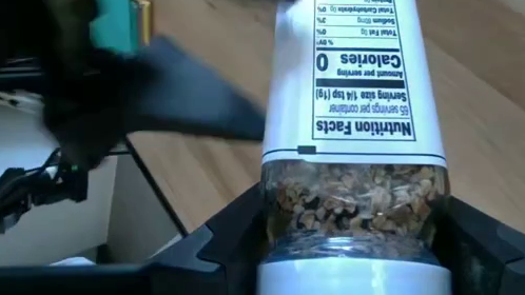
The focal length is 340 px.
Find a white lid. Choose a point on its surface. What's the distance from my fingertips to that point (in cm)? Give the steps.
Where the fingertips would meet: pixel (341, 193), depth: about 10.9 cm
White lid: pixel (331, 289), depth: about 6.3 cm
Ahead = object depth - fingertip depth = 6.3 - 10.9 = -4.6 cm
Right of the fingertips: about -0.6 cm
Down from the fingertips: about 1.0 cm
Total distance = sqrt(ahead^2 + right^2 + down^2) = sqrt((-4.6)^2 + (-0.6)^2 + 1.0^2) = 4.7 cm
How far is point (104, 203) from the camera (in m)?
2.707
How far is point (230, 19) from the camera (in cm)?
26.2
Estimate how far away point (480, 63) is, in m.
0.153
